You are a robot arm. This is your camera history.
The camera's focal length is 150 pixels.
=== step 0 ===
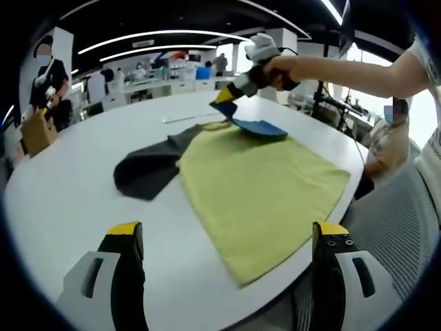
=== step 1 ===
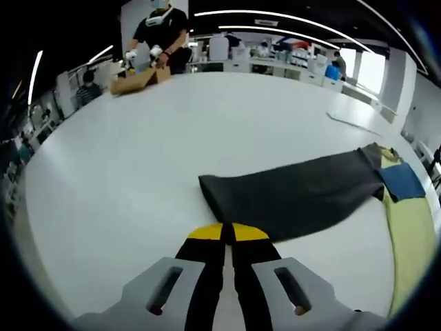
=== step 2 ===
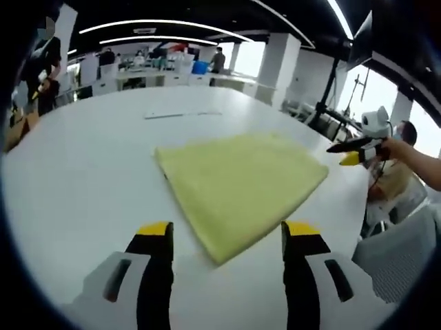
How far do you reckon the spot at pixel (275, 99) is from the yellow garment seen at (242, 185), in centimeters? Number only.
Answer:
432.3
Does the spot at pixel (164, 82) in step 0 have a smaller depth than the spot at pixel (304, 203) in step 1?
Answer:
no
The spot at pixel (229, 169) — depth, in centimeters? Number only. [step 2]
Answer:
26.7
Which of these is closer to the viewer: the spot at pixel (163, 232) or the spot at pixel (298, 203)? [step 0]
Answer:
spot at pixel (163, 232)
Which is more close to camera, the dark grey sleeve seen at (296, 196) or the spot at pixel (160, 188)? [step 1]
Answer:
dark grey sleeve seen at (296, 196)
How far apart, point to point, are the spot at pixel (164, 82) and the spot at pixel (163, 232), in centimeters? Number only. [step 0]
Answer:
267.4
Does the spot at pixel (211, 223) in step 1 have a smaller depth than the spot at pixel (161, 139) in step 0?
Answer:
yes
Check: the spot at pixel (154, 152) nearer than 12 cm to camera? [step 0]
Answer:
no
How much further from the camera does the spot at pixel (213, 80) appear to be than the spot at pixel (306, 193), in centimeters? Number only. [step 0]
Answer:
211.0
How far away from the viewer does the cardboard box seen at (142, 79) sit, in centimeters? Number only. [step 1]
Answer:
61.5
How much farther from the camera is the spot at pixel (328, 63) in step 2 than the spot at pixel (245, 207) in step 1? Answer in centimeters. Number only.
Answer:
277.4
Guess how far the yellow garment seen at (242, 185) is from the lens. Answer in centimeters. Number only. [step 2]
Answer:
24.1
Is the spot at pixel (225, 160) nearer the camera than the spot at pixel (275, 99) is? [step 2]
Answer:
yes
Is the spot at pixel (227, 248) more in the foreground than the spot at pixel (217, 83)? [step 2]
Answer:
yes
